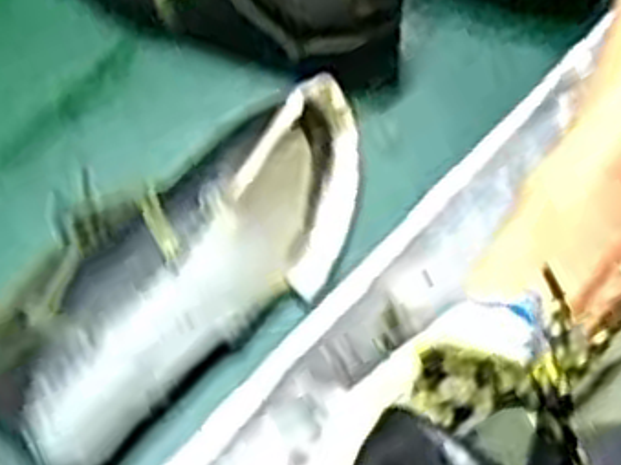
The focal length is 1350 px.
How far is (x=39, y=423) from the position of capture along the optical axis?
2.629ft

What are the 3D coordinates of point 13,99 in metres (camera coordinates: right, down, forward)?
(-0.203, -0.092, 0.949)

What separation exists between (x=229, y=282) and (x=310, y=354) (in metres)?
0.067

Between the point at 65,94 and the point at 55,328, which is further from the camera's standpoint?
the point at 65,94

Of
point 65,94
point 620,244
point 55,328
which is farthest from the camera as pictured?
point 65,94

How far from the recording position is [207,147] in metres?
0.890

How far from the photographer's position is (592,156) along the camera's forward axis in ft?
1.527

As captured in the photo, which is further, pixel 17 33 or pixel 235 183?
pixel 17 33

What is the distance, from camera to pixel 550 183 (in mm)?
466

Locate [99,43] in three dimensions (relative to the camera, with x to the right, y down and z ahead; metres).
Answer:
(-0.146, -0.133, 0.953)

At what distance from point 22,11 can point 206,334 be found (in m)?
0.284

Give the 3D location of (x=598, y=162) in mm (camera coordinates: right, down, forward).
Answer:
(100, -25, 463)

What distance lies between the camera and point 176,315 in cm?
82.3

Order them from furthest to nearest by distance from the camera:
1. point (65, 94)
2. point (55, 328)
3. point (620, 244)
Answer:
1. point (65, 94)
2. point (55, 328)
3. point (620, 244)

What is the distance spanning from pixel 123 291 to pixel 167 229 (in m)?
0.049

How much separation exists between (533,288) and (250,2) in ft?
1.677

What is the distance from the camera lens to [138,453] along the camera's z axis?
2.719ft

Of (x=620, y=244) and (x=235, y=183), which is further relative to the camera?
(x=235, y=183)

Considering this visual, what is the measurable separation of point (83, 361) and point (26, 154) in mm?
202

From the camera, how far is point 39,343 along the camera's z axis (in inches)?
31.75

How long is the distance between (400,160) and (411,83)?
0.057 meters

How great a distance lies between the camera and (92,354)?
0.806 metres

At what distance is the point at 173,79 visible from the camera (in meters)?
0.922
